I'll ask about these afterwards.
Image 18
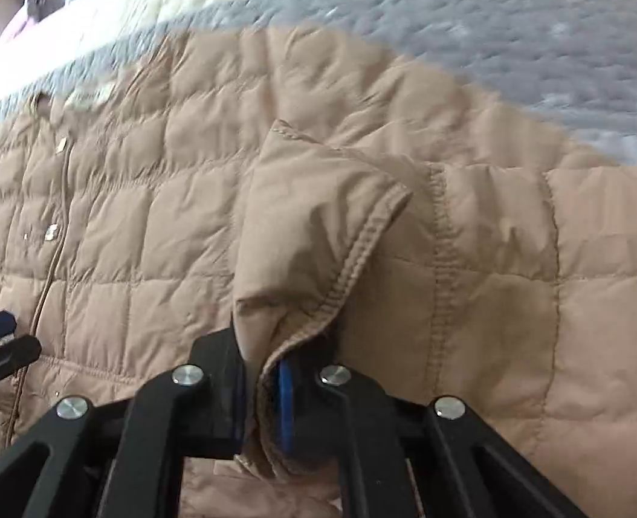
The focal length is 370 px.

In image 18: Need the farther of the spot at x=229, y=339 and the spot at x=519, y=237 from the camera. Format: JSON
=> {"result": "spot at x=519, y=237"}
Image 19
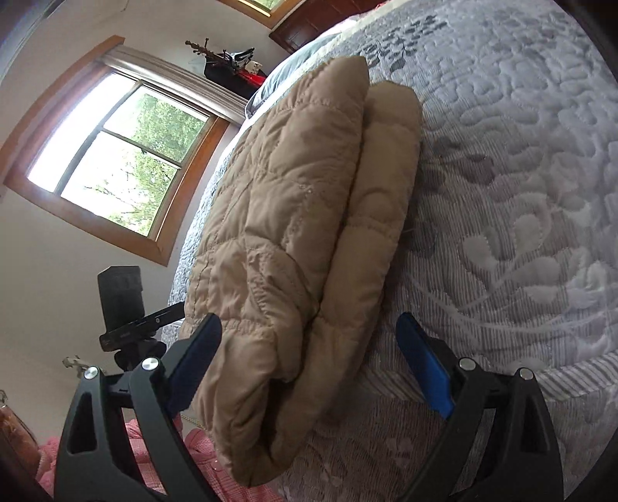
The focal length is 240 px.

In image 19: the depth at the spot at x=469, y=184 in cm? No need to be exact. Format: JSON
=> {"result_cm": 12}
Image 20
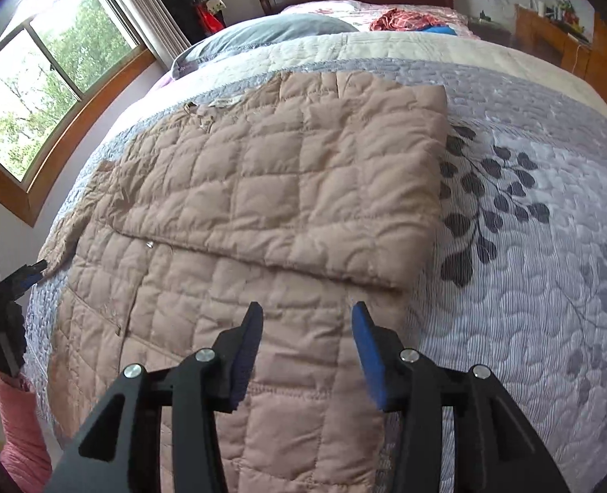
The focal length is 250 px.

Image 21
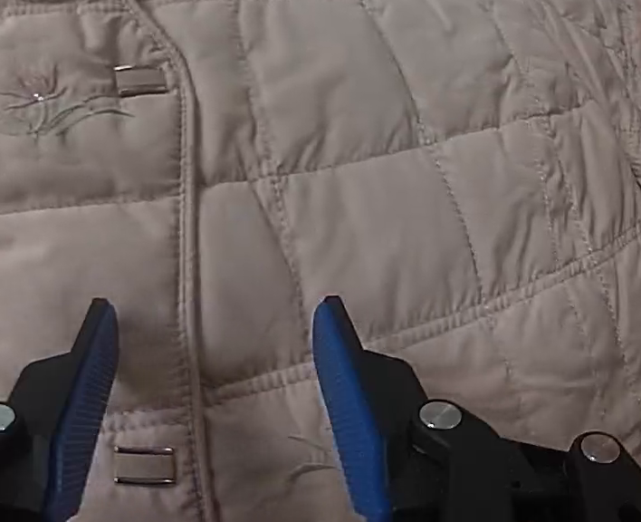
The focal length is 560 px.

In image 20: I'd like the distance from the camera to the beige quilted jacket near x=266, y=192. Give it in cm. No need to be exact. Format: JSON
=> {"result_cm": 19}
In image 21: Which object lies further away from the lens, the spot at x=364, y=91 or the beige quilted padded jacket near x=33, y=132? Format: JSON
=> {"result": "spot at x=364, y=91"}
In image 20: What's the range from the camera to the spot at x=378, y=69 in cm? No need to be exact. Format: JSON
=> {"result_cm": 28}
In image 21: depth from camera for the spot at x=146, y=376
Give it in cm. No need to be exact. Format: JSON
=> {"result_cm": 12}
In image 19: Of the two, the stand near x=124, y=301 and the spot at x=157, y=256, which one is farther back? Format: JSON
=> {"result": "spot at x=157, y=256"}
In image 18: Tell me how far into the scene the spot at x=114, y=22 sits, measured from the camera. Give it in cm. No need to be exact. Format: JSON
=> {"result_cm": 33}
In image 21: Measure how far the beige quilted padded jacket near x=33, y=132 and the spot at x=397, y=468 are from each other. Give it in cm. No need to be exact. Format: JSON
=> {"result_cm": 12}
